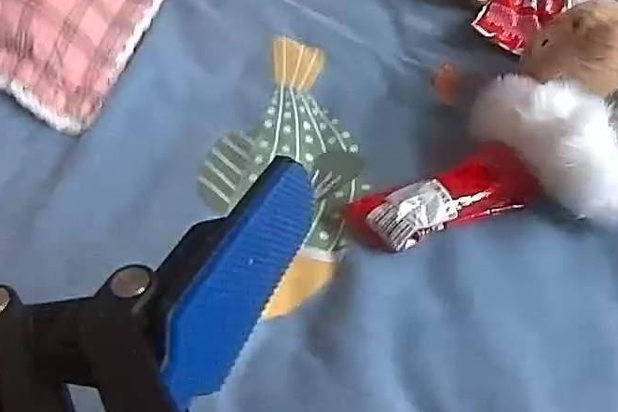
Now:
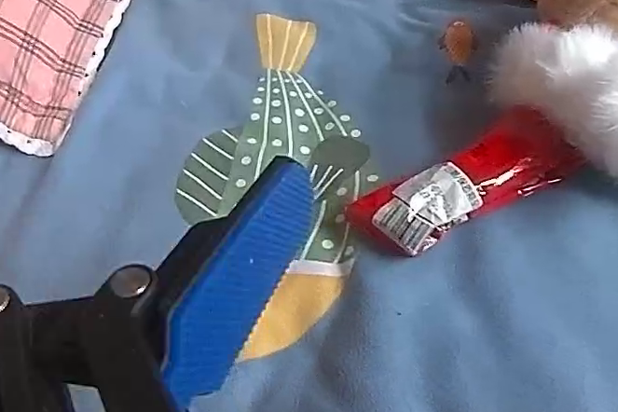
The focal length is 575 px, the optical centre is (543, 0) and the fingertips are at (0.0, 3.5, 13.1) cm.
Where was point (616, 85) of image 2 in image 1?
[576, 131]
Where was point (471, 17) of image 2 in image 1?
[460, 63]
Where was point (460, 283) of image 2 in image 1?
[432, 277]
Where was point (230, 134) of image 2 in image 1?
[246, 136]
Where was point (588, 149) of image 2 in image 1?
[547, 182]
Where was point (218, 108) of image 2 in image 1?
[236, 113]
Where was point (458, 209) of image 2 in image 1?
[437, 217]
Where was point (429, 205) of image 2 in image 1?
[414, 211]
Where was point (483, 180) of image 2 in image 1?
[460, 197]
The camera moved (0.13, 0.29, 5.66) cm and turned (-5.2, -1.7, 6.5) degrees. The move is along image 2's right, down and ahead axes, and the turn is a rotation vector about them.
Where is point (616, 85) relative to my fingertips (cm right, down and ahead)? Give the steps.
In image 1: (576, 131)
Lens distortion: too large to triangulate
Estimated depth ≈ 23.5 cm
Right of the camera = (x - centre x) · depth / focal length = (616 - 543) · 23.5 / 575 = 3.0 cm
Down from the camera = (y - centre y) · depth / focal length = (85 - 0) · 23.5 / 575 = 3.5 cm
From the fingertips = (right, down, depth) - fingertips = (3.0, 3.5, 23.5) - (0.0, 3.5, 13.1) = (3.0, 0.0, 10.4) cm
Between the fingers? no
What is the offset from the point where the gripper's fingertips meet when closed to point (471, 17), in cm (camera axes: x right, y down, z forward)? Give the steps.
In image 1: (460, 63)
Lens distortion: small
Corrected for the turn = (460, 63) rotated by (5.2, 1.7, -6.5) degrees = (482, 18)
Parallax in x = 482 - 471 = 11 px
Pixels from centre = 482 - 543 = -61 px
Depth = (focal length · move right - pixels from centre · move ahead) / parallax = (575 · 0.13 - (-61) · 5.66) / 11 = (74.75 - (-345.26)) / 11 = 420.01 / 11 = 38.2 cm
Right of the camera = (x - centre x) · depth / focal length = (471 - 543) · 38.2 / 575 = -4.8 cm
Down from the camera = (y - centre y) · depth / focal length = (17 - 0) · 38.2 / 575 = 1.1 cm
From the fingertips = (right, down, depth) - fingertips = (-4.8, 1.1, 38.2) - (0.0, 3.5, 13.1) = (-4.8, -2.4, 25.1) cm
Between the fingers? no
